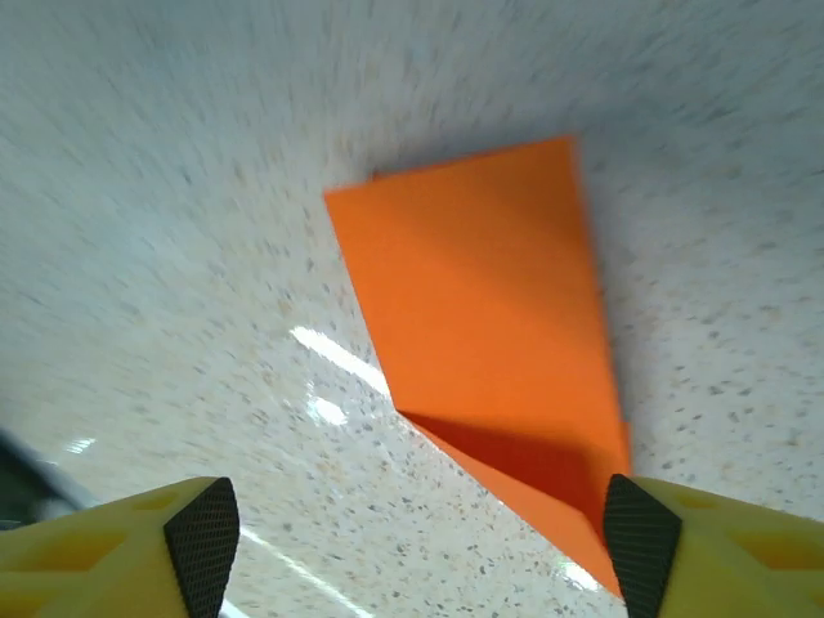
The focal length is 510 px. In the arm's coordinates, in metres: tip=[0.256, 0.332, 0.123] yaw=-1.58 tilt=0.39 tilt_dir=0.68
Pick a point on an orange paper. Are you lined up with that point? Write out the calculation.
Orange paper: pixel (489, 295)
Spot straight below the gripper: (486, 366)
Gap right in the picture ≈ 0.002 m
Gap up in the picture ≈ 0.028 m
Picture right, in the arm's axes = (cos(yaw), sin(yaw)) = (cos(-1.58), sin(-1.58)) = (-0.009, -1.000)
Picture up, in the arm's axes = (-sin(yaw), cos(yaw)) = (1.000, -0.009)
Move = gap right × picture right + gap up × picture up = 0.002 × (-0.009, -1.000) + 0.028 × (1.000, -0.009) = (0.028, -0.002) m
Target = tip + move = (0.256, 0.332) + (0.028, -0.002) = (0.284, 0.330) m
Length of the move = √(0.028² + (-0.002)²) = 0.028 m
Lined up (within 0.02 m)? 0.028 ≥ 0.02, so no
